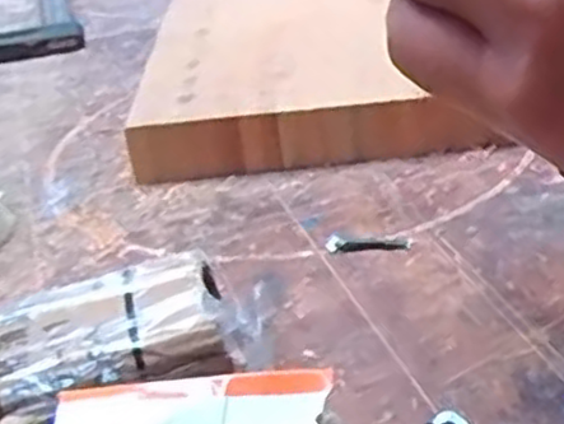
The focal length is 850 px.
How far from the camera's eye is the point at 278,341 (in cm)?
40.2

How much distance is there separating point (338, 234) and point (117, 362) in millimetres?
170

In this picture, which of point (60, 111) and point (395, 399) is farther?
point (60, 111)

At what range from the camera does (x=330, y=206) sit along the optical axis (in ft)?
1.657

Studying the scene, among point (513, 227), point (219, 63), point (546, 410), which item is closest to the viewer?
point (546, 410)

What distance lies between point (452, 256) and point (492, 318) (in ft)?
0.183

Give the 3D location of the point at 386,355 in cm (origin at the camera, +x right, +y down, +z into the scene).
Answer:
(4.7, 6.4, 38.4)

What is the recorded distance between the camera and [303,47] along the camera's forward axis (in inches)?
24.92

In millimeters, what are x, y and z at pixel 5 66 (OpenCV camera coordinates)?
(-249, -133, 804)

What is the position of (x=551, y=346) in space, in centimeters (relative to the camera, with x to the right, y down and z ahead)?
(12.1, 6.0, 37.3)

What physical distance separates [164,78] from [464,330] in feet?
1.008

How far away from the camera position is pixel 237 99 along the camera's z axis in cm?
55.5

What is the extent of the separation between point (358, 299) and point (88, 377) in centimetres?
14.0

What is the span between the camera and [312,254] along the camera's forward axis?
462 millimetres

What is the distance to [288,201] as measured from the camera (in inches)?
20.42

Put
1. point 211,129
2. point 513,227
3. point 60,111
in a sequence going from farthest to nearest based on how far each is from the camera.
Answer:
point 60,111, point 211,129, point 513,227

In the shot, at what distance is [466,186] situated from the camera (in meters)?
0.509

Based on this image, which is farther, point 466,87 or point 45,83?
point 45,83

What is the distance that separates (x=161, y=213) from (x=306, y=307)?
0.459ft

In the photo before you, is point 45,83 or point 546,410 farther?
point 45,83

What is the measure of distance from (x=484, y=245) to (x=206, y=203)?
0.173 meters

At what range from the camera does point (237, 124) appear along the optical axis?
0.544 metres

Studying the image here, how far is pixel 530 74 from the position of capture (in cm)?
14.6
